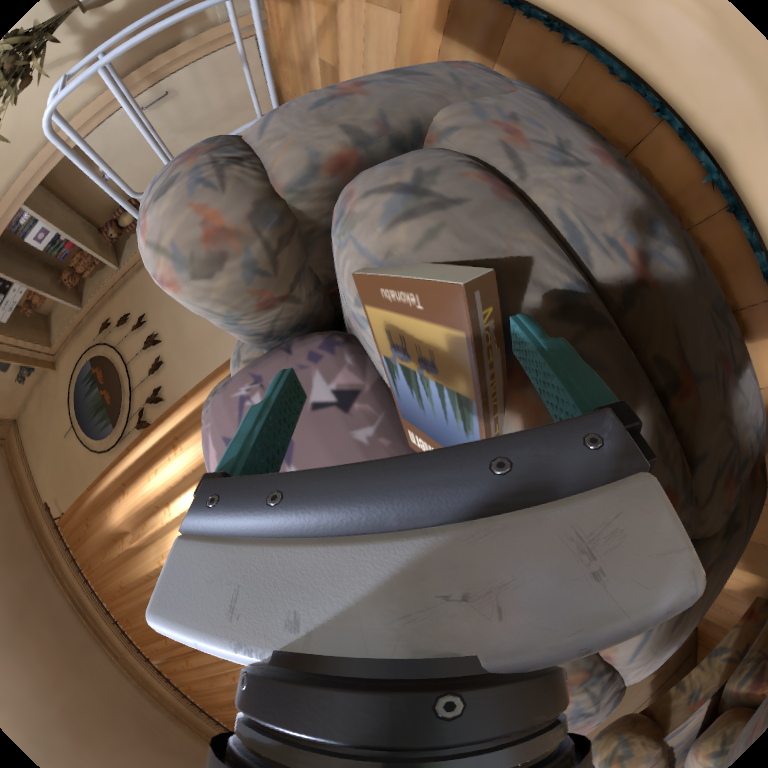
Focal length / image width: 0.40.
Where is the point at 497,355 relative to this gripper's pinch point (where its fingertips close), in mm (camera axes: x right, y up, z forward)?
(52, 2, 5)

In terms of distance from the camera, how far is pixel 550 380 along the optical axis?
0.325 ft

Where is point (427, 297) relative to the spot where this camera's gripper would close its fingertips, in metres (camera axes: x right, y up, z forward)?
(0.014, 0.032, 0.003)

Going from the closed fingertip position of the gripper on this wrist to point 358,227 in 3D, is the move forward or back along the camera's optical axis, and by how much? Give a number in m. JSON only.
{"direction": "forward", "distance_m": 0.051}

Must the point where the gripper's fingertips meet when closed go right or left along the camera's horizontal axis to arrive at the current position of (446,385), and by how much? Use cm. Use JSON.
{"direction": "right", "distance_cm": 2.9}

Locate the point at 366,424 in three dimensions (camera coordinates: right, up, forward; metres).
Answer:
(-0.021, -0.048, 0.363)

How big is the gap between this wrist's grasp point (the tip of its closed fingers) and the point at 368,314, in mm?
86

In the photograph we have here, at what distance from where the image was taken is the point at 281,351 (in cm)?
39.1

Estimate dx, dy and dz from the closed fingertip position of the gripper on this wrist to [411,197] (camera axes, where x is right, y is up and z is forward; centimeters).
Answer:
(1.0, 11.3, 3.1)

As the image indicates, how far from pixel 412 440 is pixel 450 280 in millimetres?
184

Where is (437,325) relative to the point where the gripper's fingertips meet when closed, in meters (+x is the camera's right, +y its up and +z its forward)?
(0.020, 0.018, 0.009)

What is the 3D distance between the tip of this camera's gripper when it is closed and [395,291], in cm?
4.9

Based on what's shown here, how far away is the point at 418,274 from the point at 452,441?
120 millimetres

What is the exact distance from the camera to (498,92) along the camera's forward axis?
0.791 ft

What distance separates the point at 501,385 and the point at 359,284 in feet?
0.389

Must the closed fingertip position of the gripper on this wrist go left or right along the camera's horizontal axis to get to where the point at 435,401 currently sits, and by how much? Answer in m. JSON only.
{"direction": "right", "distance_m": 0.026}

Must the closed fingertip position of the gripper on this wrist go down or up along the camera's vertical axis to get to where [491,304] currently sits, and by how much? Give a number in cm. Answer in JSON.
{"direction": "up", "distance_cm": 2.6}

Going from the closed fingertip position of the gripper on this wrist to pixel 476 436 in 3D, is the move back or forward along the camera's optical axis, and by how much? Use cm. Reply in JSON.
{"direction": "forward", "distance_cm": 3.3}

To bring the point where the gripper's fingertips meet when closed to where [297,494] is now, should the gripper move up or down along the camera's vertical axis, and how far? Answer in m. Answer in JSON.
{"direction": "down", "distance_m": 0.038}

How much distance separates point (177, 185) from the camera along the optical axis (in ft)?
0.683
